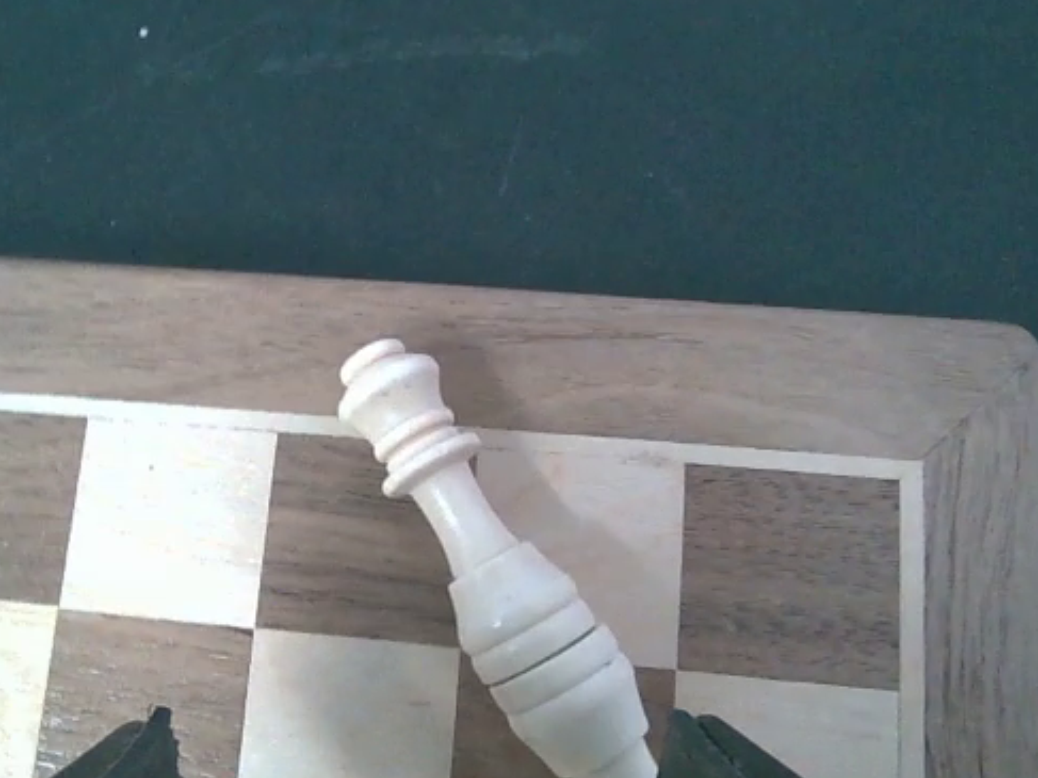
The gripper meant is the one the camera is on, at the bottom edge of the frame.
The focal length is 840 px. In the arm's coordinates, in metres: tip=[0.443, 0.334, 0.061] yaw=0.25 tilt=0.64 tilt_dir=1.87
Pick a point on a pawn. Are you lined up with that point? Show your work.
Pawn: pixel (555, 670)
Spot straight below the gripper: (426, 736)
Offset right in the image ≈ 0.017 m
Offset up in the image ≈ 0.009 m
Image right, in the arm's axes = (cos(yaw), sin(yaw)) = (cos(0.25), sin(0.25)) = (0.969, 0.247)
Image up, in the arm's axes = (-sin(yaw), cos(yaw)) = (-0.247, 0.969)
Move = offset right × image right + offset up × image up = 0.017 × (0.969, 0.247) + 0.009 × (-0.247, 0.969) = (0.014, 0.013) m
New position = tip + move = (0.443, 0.334) + (0.014, 0.013) = (0.457, 0.347) m
Length of the move = √(0.014² + 0.013²) = 0.019 m
Lined up (within 0.02 m)? 0.019 < 0.02, so yes
